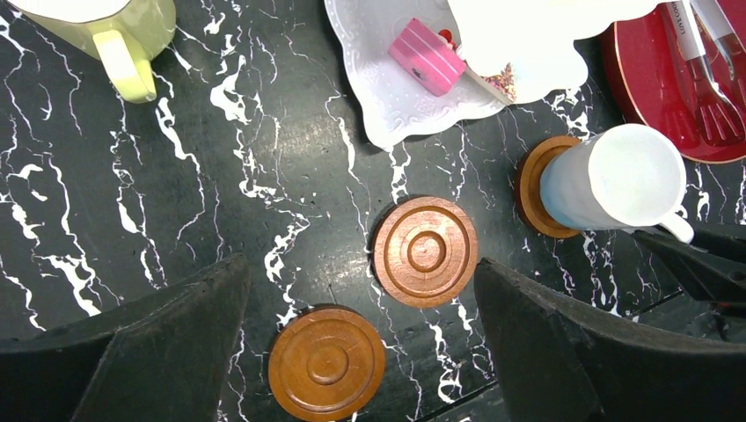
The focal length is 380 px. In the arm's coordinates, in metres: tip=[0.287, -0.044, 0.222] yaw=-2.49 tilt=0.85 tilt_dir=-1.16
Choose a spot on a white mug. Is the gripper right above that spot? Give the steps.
White mug: at (612, 185)
Where the gripper would land: (301, 220)
Error right in the image ~ 0.260 m
Error up in the image ~ 0.034 m
Image right, in the arm's axes = (cos(yaw), sin(yaw)) = (cos(-2.49), sin(-2.49)) = (-0.795, -0.606)
Image up, in the arm's axes = (-sin(yaw), cos(yaw)) = (0.606, -0.795)
Move = error right * image right + error up * image up = 0.260 * (-0.795, -0.606) + 0.034 * (0.606, -0.795) = (-0.186, -0.185) m
New position = tip + move = (0.287, -0.044) + (-0.186, -0.185) = (0.101, -0.229) m
Distance to move = sqrt((-0.186)**2 + (-0.185)**2) = 0.262 m
Lined up (within 0.02 m)? 0.262 >= 0.02, so no
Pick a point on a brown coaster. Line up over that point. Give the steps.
Brown coaster: at (426, 251)
Where the gripper would land: (301, 220)
Error right in the image ~ 0.120 m
Error up in the image ~ -0.031 m
Image right, in the arm's axes = (cos(yaw), sin(yaw)) = (cos(-2.49), sin(-2.49)) = (-0.795, -0.606)
Image up, in the arm's axes = (-sin(yaw), cos(yaw)) = (0.606, -0.795)
Move = error right * image right + error up * image up = 0.120 * (-0.795, -0.606) + (-0.031) * (0.606, -0.795) = (-0.114, -0.048) m
New position = tip + move = (0.287, -0.044) + (-0.114, -0.048) = (0.173, -0.092) m
Distance to move = sqrt((-0.114)**2 + (-0.048)**2) = 0.124 m
Lined up before moving (within 0.02 m)? 0.124 >= 0.02, so no
